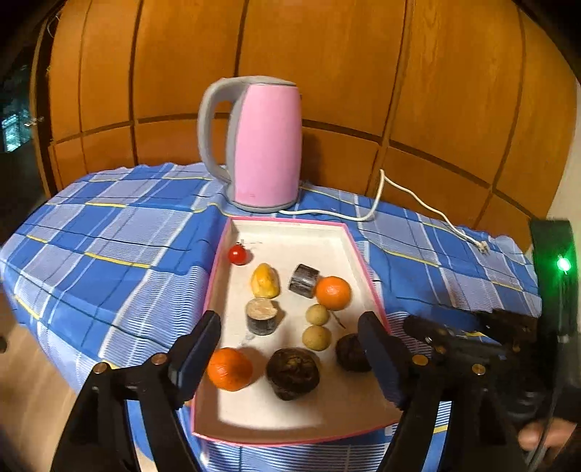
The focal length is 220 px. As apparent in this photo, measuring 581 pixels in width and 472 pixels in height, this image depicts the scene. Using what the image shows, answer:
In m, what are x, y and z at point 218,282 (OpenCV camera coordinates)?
(-0.083, 0.034, 0.252)

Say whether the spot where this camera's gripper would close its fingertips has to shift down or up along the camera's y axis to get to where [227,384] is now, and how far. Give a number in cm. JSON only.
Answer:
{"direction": "down", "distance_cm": 7.0}

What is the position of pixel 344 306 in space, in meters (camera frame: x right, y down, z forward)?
(0.064, 0.060, 0.245)

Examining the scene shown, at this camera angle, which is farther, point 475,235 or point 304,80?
point 475,235

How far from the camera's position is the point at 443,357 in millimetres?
94

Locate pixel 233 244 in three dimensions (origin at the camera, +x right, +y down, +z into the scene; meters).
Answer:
(-0.082, -0.013, 0.324)

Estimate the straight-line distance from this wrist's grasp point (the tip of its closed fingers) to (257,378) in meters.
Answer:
0.102

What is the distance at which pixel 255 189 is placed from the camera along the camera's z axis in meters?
0.376

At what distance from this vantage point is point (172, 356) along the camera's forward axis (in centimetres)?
7.2

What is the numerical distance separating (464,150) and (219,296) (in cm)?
64.5

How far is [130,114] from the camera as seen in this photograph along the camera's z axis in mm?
480

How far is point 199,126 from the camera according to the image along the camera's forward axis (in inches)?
11.26

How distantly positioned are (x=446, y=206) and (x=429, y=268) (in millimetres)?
292

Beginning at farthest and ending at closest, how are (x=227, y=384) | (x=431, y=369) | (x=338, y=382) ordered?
(x=338, y=382) > (x=227, y=384) > (x=431, y=369)

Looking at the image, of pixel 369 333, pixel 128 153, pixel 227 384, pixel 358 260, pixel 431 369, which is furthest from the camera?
pixel 128 153

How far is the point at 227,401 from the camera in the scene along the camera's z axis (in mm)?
162

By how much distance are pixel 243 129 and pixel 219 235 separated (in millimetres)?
174

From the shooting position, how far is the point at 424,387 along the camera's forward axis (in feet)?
0.183

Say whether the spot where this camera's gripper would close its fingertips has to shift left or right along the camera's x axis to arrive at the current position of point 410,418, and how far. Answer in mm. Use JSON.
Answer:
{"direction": "right", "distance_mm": 36}

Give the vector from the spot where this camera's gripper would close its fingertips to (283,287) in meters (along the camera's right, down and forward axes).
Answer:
(-0.006, 0.007, 0.145)

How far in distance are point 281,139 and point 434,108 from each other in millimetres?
394

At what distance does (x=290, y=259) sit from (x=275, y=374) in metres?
0.177

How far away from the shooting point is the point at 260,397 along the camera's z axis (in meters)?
0.170

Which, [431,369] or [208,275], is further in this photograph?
[208,275]

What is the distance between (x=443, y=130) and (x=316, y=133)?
328 millimetres

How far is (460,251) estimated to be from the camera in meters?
0.420

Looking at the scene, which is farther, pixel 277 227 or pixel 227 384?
pixel 277 227
